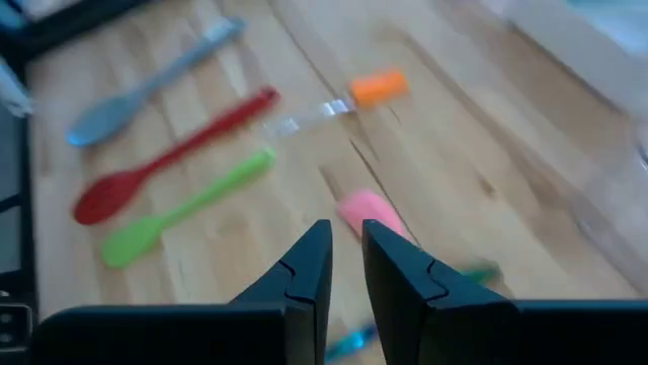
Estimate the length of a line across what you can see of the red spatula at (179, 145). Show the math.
Real span ≈ 26.5 cm
Opposite edges: (75, 218), (266, 86)
Span in pixels = √((266 − 75)² + (218 − 86)²) = 232 px
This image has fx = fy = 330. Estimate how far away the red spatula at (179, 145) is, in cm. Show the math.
Distance = focal length × real span / span in pixels = 330 × 26.5 / 232 = 37.7 cm
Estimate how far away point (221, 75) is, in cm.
42.5
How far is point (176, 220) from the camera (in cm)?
34.6
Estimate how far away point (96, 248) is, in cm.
34.9
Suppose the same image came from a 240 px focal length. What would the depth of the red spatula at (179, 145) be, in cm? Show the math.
Distance = focal length × real span / span in pixels = 240 × 26.5 / 232 = 27.4 cm
